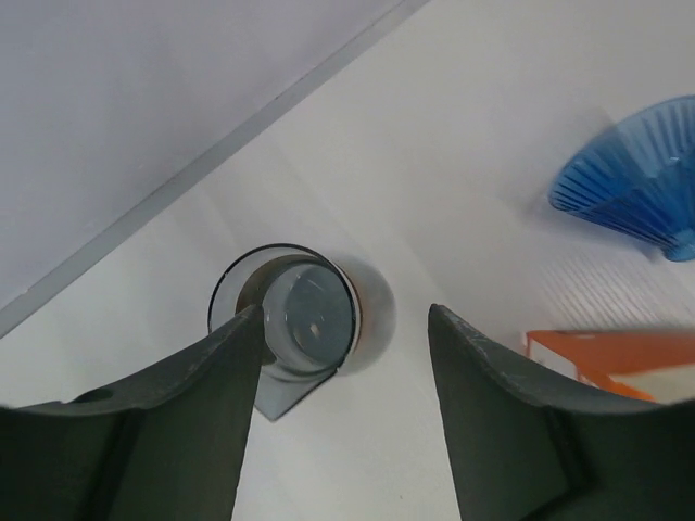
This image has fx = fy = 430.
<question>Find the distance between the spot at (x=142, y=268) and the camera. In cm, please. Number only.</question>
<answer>35.4</answer>
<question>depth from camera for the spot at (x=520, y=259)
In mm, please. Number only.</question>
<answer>300</answer>
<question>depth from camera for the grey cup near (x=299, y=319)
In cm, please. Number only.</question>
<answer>31.8</answer>
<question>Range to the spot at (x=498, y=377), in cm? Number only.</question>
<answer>8.4</answer>
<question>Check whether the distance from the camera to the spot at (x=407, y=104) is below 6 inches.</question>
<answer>no</answer>
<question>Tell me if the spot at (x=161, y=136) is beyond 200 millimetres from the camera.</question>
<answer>yes</answer>
